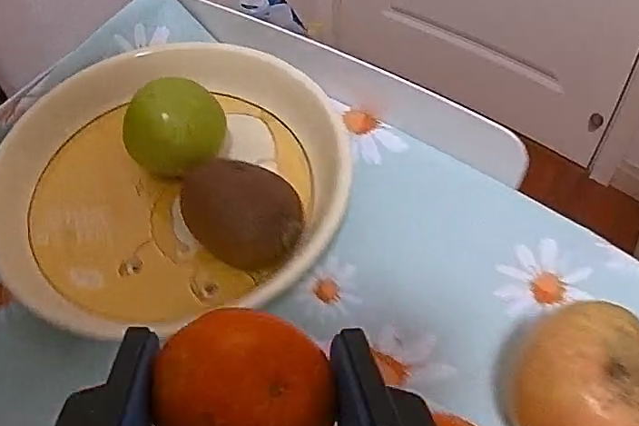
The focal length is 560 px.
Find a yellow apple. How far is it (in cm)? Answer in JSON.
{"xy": [587, 386], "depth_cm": 16.4}
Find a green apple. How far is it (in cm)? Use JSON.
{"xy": [172, 125], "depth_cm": 28.1}
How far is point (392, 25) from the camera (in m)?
1.325
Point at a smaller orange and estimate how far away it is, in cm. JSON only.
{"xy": [243, 399], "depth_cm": 10.0}
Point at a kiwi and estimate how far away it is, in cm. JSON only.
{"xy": [243, 212], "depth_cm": 25.4}
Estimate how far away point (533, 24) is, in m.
1.043
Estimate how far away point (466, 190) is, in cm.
29.1
